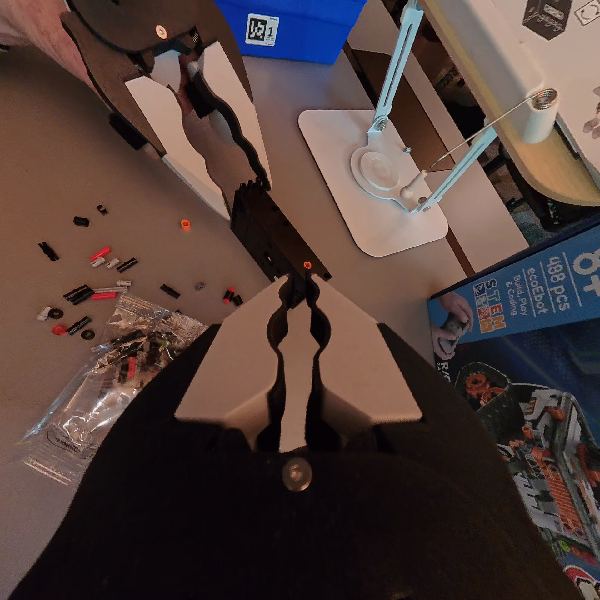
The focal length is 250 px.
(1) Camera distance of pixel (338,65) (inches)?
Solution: 15.8
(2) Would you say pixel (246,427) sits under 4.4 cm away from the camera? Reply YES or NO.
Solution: NO
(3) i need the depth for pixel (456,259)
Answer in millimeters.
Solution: 353
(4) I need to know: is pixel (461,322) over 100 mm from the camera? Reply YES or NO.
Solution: YES
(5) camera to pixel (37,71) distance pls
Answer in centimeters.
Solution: 24.0
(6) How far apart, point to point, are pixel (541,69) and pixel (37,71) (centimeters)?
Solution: 41.7
